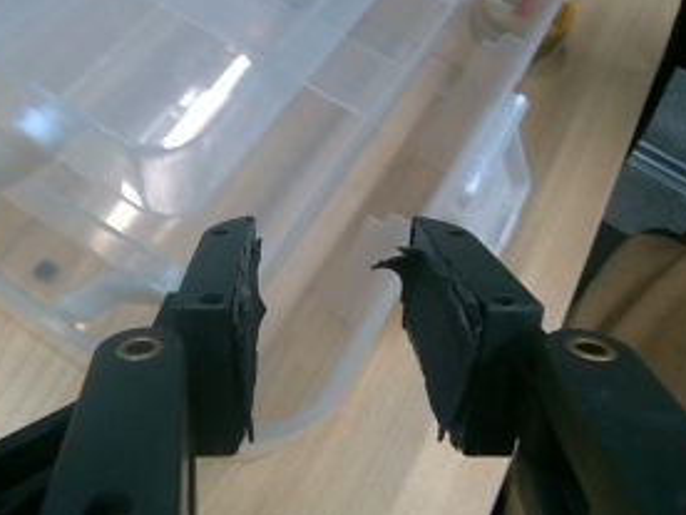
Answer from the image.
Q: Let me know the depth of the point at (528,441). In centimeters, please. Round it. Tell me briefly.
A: Close to 8 centimetres.
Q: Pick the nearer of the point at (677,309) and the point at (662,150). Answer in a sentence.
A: The closer one is the point at (677,309).
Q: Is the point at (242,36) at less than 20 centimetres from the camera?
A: no
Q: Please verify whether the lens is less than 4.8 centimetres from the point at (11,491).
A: no
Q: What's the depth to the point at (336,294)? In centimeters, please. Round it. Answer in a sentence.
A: I'd estimate 29 centimetres.
